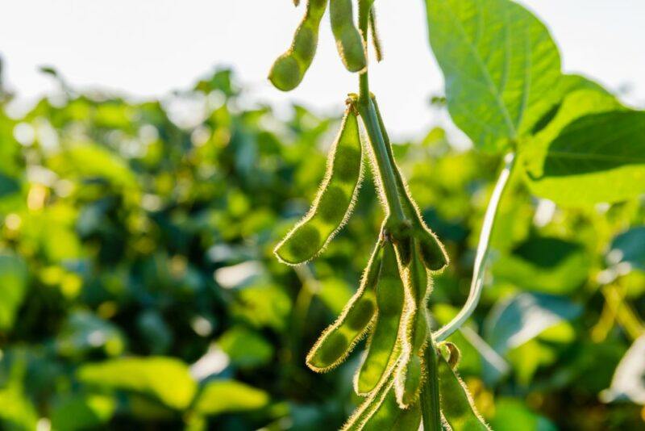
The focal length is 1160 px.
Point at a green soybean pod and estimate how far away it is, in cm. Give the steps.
Pixel: (414, 213)
Opposite edges: (372, 97), (439, 269)
Apparent size = √((439 - 372)² + (269 - 97)²) = 185 px
Real size ≈ 5.0 cm
Depth = focal length · real size / apparent size = 1160 · 5.0 / 185 = 31.4 cm
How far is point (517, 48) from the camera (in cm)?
41.3
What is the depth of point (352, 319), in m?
0.333
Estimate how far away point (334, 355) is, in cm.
33.5
